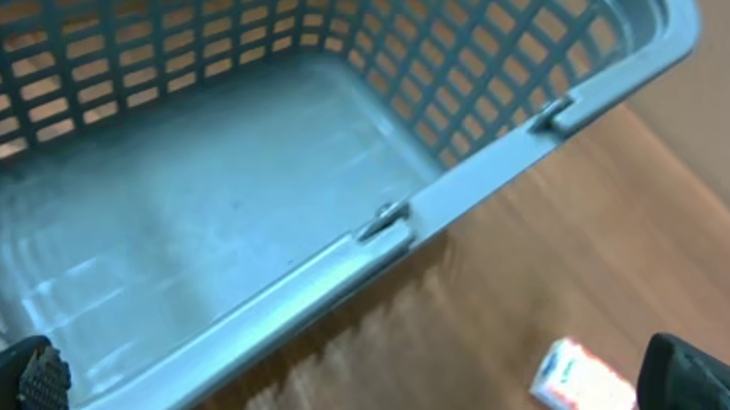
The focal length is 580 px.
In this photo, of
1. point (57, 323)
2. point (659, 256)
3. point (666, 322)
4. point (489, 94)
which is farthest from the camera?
point (659, 256)

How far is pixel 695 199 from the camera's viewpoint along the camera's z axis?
65.4 cm

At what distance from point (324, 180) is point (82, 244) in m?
0.198

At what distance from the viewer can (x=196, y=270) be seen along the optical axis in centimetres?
43.8

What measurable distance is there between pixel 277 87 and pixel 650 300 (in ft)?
1.354

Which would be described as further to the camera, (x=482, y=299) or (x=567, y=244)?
(x=567, y=244)

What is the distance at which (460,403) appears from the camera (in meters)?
0.466

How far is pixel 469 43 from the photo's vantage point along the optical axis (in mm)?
449

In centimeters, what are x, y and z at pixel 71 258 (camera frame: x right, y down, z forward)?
(-21.4, 3.9, 41.7)

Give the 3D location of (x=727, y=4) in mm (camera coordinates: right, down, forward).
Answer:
(374, -207, 584)

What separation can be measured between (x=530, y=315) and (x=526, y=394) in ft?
0.233

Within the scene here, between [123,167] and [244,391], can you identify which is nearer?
[244,391]

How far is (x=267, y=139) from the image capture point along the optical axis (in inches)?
20.02

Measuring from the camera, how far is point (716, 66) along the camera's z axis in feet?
2.027

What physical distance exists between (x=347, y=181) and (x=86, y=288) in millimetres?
223

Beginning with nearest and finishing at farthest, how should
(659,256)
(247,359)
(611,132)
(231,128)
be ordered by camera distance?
(247,359) → (231,128) → (659,256) → (611,132)

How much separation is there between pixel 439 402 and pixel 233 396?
15.9 centimetres

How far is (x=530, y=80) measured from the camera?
0.420m

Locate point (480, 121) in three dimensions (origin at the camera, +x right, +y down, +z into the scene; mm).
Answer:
(95, -70, 477)

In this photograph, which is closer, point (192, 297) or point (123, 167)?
point (192, 297)

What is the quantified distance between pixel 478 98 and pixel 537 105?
2.22 inches

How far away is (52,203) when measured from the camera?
16.99 inches

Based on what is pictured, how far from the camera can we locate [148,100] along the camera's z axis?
1.562 ft
